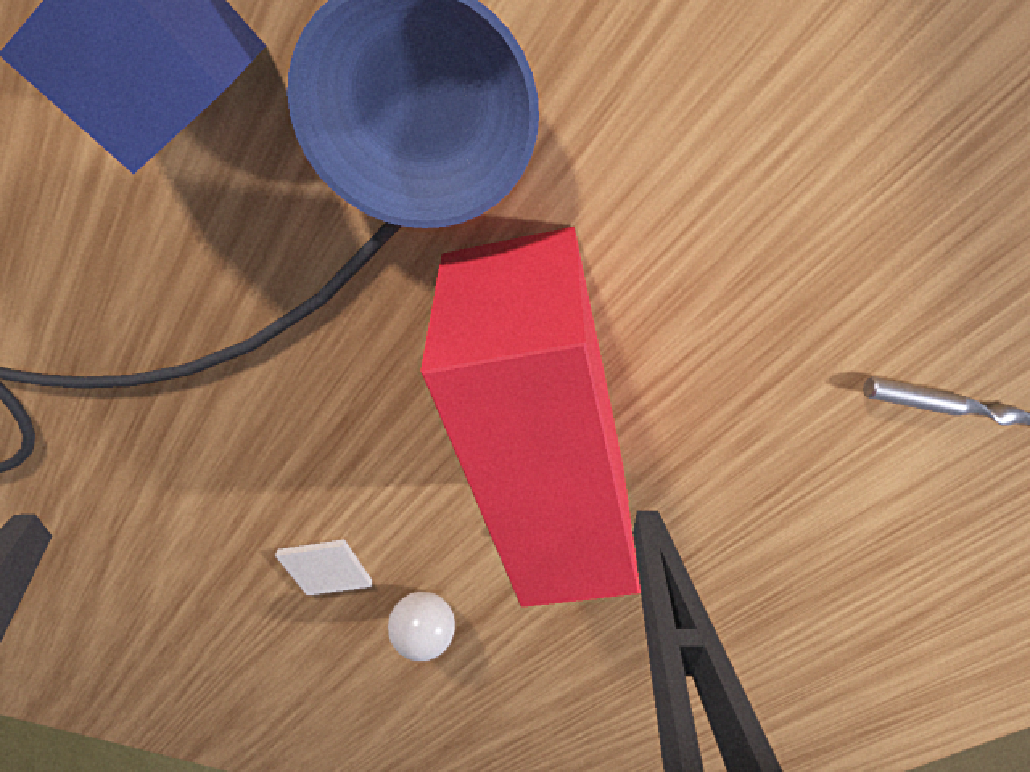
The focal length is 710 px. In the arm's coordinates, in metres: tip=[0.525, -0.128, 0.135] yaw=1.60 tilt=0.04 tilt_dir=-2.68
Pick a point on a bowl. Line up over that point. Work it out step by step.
Bowl: at (414, 106)
Spot straight below the gripper: (448, 87)
Offset right in the picture: about -0.012 m
Offset up in the picture: about -0.008 m
Picture right, in the arm's axes = (cos(yaw), sin(yaw)) = (cos(1.60), sin(1.60)) = (-0.029, 1.000)
Picture up, in the arm's axes = (-sin(yaw), cos(yaw)) = (-1.000, -0.029)
Move = offset right * picture right + offset up * picture up = -0.012 * (-0.029, 1.000) + (-0.008) * (-1.000, -0.029) = (0.008, -0.012) m
Goal = tip + move = (0.525, -0.128) + (0.008, -0.012) = (0.533, -0.140) m
Length of the move = sqrt(0.008^2 + (-0.012)^2) = 0.014 m
Lined up already (within 0.02 m)? 0.014 < 0.02, so yes
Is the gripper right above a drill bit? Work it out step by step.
Drill bit: at (942, 401)
Spot straight below the gripper: (448, 87)
Offset right in the picture: about 0.228 m
Offset up in the picture: about -0.146 m
Picture right, in the arm's axes = (cos(yaw), sin(yaw)) = (cos(1.60), sin(1.60)) = (-0.029, 1.000)
Picture up, in the arm's axes = (-sin(yaw), cos(yaw)) = (-1.000, -0.029)
Move = offset right * picture right + offset up * picture up = 0.228 * (-0.029, 1.000) + (-0.146) * (-1.000, -0.029) = (0.139, 0.232) m
Goal = tip + move = (0.525, -0.128) + (0.139, 0.232) = (0.664, 0.104) m
Length of the move = sqrt(0.139^2 + 0.232^2) = 0.270 m
Lined up (within 0.02 m)? 0.270 >= 0.02, so no
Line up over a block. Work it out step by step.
Block: at (132, 65)
Spot straight below the gripper: (448, 87)
Offset right in the picture: about -0.088 m
Offset up in the picture: about 0.021 m
Picture right, in the arm's axes = (cos(yaw), sin(yaw)) = (cos(1.60), sin(1.60)) = (-0.029, 1.000)
Picture up, in the arm's axes = (-sin(yaw), cos(yaw)) = (-1.000, -0.029)
Move = offset right * picture right + offset up * picture up = -0.088 * (-0.029, 1.000) + 0.021 * (-1.000, -0.029) = (-0.018, -0.089) m
Goal = tip + move = (0.525, -0.128) + (-0.018, -0.089) = (0.507, -0.217) m
Length of the move = sqrt((-0.018)^2 + (-0.089)^2) = 0.091 m
Lined up already (within 0.02 m)? 0.091 >= 0.02, so no
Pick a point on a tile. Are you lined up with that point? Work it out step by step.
Tile: at (324, 566)
Spot straight below the gripper: (448, 87)
Offset right in the picture: about -0.099 m
Offset up in the picture: about -0.294 m
Picture right, in the arm's axes = (cos(yaw), sin(yaw)) = (cos(1.60), sin(1.60)) = (-0.029, 1.000)
Picture up, in the arm's axes = (-sin(yaw), cos(yaw)) = (-1.000, -0.029)
Move = offset right * picture right + offset up * picture up = -0.099 * (-0.029, 1.000) + (-0.294) * (-1.000, -0.029) = (0.297, -0.090) m
Goal = tip + move = (0.525, -0.128) + (0.297, -0.090) = (0.822, -0.218) m
Length of the move = sqrt(0.297^2 + (-0.090)^2) = 0.310 m
Lined up (within 0.02 m)? 0.310 >= 0.02, so no
